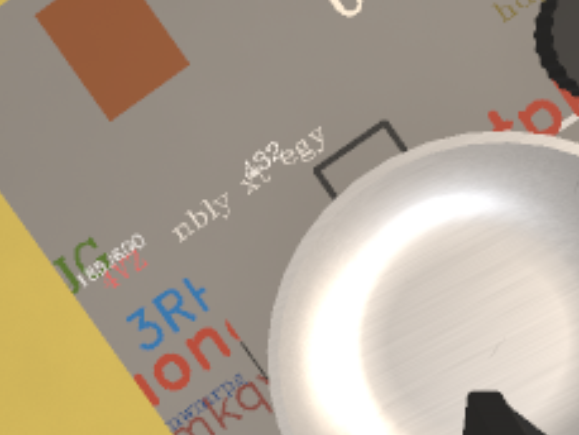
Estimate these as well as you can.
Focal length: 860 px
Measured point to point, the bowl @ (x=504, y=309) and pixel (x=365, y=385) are 4.5 cm apart.
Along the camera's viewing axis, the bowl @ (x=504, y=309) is 25.9 cm out.
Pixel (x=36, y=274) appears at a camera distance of 25.2 cm.
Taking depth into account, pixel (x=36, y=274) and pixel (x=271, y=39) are 9.8 cm apart.
